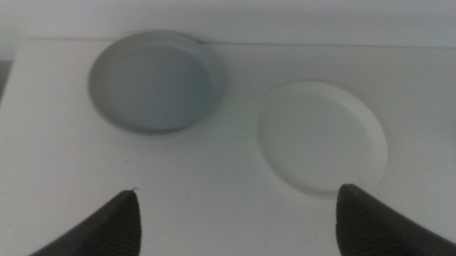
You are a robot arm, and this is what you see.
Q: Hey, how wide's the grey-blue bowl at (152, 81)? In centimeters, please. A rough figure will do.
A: Approximately 20 centimeters.
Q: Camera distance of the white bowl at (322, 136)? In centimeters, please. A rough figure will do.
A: Approximately 47 centimeters.
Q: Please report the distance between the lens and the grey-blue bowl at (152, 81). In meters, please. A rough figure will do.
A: Approximately 0.48 meters.
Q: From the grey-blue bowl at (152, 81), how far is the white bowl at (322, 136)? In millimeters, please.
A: Approximately 265 millimeters.
